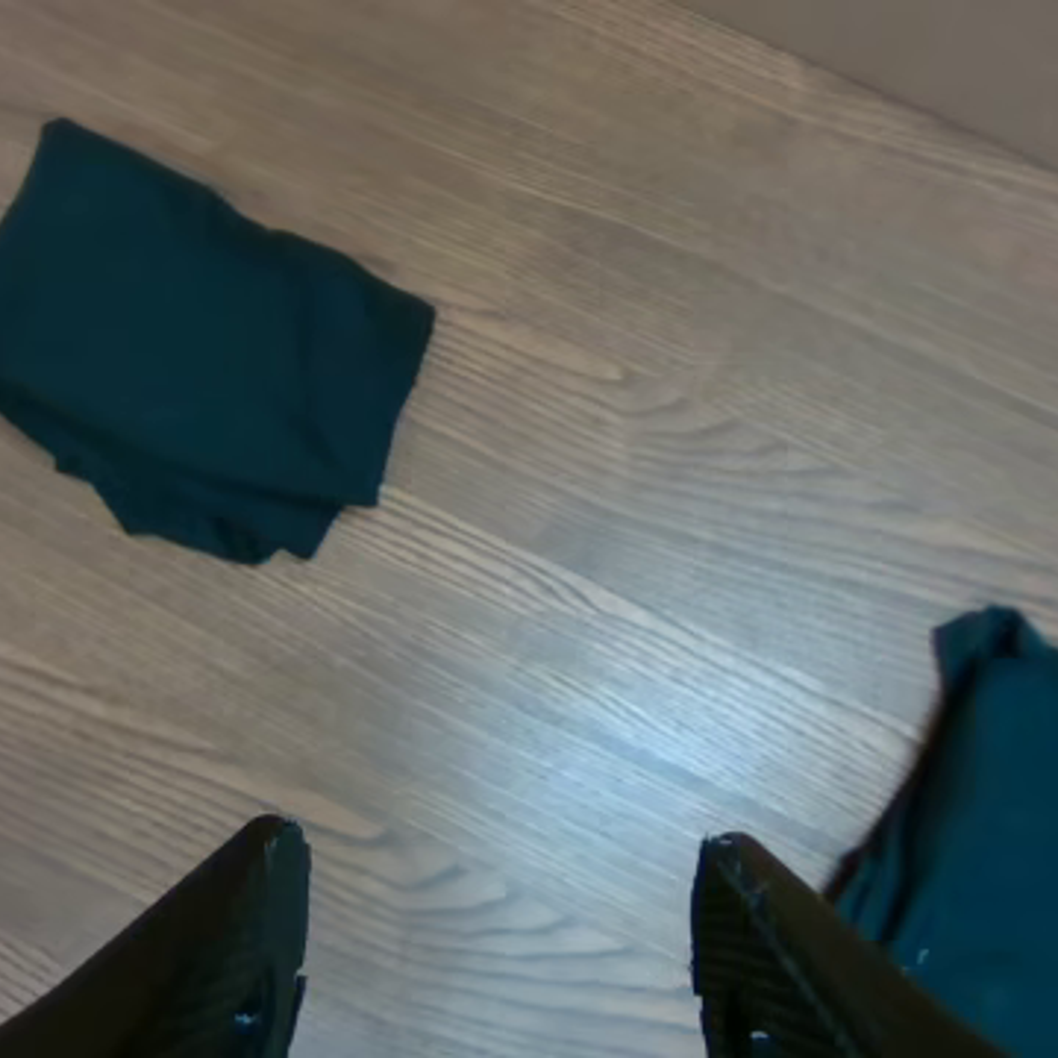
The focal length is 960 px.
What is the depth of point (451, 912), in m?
0.472
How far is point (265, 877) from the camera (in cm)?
8.0
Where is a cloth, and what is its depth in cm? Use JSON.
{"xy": [183, 342], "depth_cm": 47.7}
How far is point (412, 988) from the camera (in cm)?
46.2
